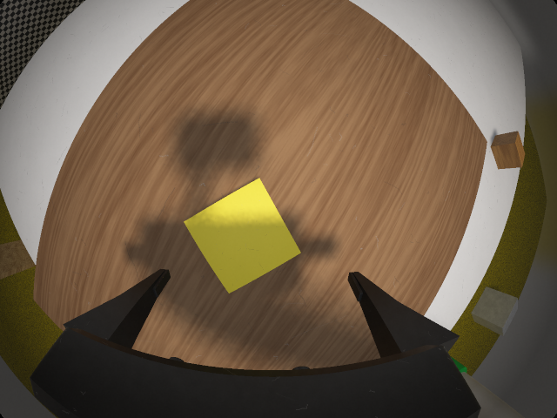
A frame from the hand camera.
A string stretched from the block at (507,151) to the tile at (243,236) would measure 39 centimetres.
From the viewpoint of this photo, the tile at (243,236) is 15 centimetres away.
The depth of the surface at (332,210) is 17 centimetres.
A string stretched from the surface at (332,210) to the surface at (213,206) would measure 9 centimetres.
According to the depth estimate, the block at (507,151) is 18 centimetres from the camera.
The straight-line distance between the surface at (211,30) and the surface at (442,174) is 28 centimetres.
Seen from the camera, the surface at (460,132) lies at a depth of 20 centimetres.
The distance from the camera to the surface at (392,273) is 19 centimetres.
